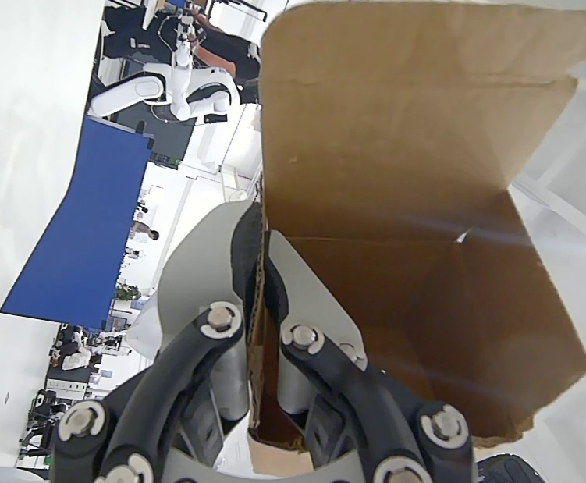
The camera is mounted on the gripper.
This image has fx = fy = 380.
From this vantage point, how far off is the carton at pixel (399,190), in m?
0.173
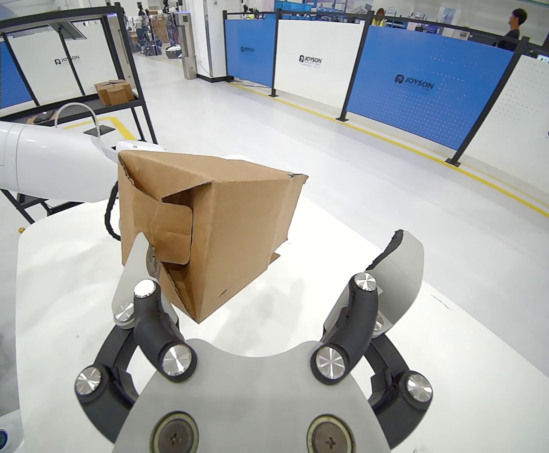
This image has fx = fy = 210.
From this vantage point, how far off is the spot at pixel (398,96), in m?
2.147
